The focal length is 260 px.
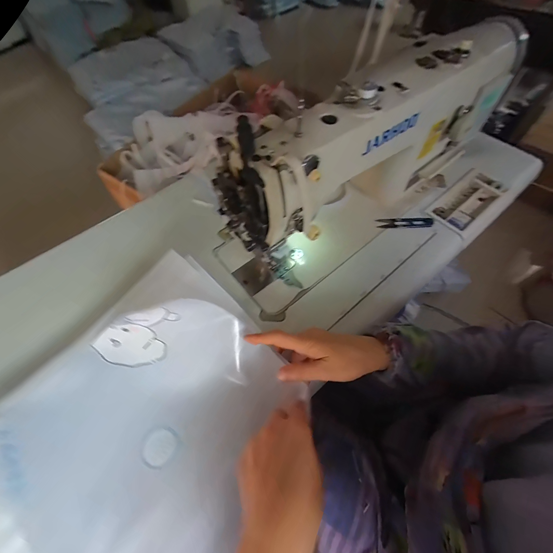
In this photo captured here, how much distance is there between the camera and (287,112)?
1.038 metres

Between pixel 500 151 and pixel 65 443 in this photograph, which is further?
pixel 500 151

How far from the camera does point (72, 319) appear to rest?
0.528m

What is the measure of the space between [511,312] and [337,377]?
1.231 meters

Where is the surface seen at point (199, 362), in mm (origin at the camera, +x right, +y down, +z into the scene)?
(-107, 120, 366)

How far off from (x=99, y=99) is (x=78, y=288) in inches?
83.56

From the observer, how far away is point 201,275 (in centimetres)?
39.5

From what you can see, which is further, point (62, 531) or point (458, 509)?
point (62, 531)

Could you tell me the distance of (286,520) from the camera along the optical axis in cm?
21.1

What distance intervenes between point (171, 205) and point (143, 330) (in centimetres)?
30.6

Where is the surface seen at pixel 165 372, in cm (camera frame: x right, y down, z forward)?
(-15.6, 13.4, 36.7)

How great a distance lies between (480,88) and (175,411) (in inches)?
26.75

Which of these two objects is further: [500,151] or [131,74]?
[131,74]

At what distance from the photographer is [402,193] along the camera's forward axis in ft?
1.760

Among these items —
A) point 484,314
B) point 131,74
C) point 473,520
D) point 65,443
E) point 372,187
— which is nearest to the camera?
point 473,520

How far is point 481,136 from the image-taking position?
1.900ft

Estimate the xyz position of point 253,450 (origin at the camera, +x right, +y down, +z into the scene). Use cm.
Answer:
(-2.3, 17.1, 25.7)

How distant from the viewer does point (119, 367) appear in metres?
0.373

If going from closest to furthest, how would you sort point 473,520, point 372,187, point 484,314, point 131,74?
point 473,520 → point 372,187 → point 484,314 → point 131,74

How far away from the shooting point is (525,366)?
32.3cm

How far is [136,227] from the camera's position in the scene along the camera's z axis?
58.0cm

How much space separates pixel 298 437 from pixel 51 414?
0.331 m

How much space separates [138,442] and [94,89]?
2482 millimetres
